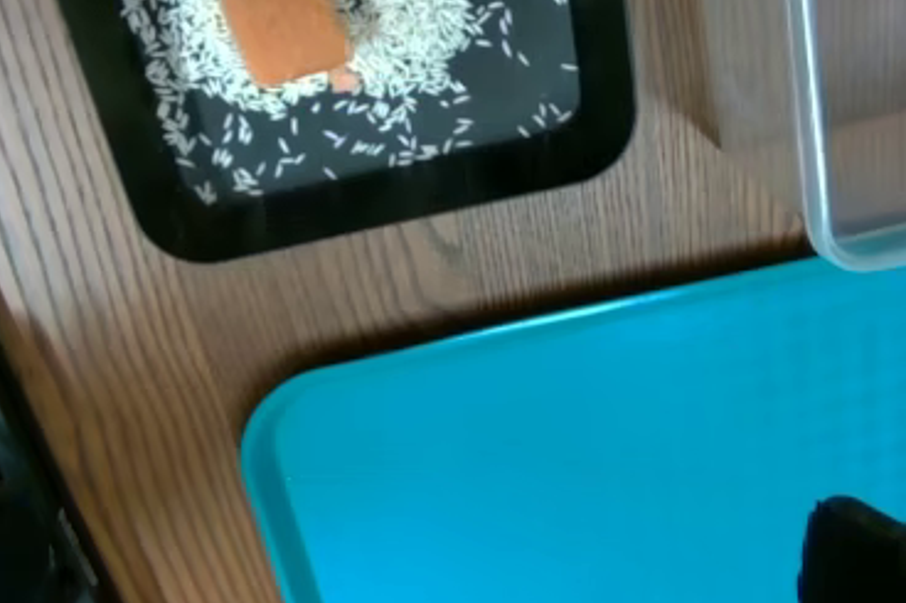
| left or right from the gripper to the orange cube | Left |
| the teal tray @ [540, 483] lateral side relative to the gripper | Right |
| the black tray @ [208, 232] sideways distance from gripper | Left: 0.088m |
| the black tray @ [208, 232] camera range | 0.323m |
| in-hand camera vertical offset from the gripper's centerline to the orange cube | Up: 0.019m |
